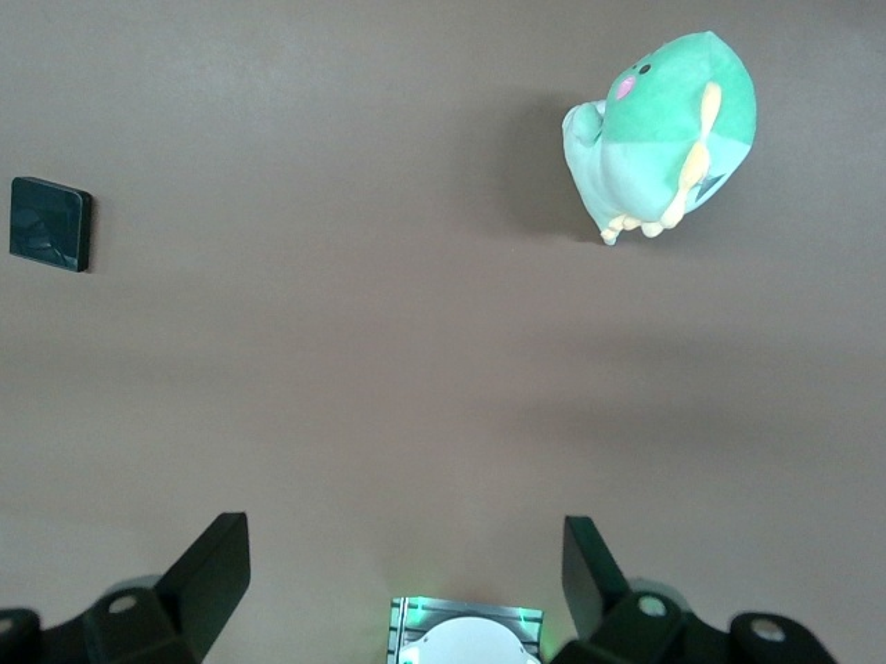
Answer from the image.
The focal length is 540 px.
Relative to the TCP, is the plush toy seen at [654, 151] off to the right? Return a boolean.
True
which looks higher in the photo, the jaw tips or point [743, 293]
Point [743, 293].
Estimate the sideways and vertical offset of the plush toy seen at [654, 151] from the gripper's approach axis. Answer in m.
Right: 0.157m, then up: 0.162m.
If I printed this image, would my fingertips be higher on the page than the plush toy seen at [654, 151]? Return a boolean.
False.
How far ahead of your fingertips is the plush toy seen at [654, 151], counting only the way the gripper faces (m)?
Roughly 0.225m.
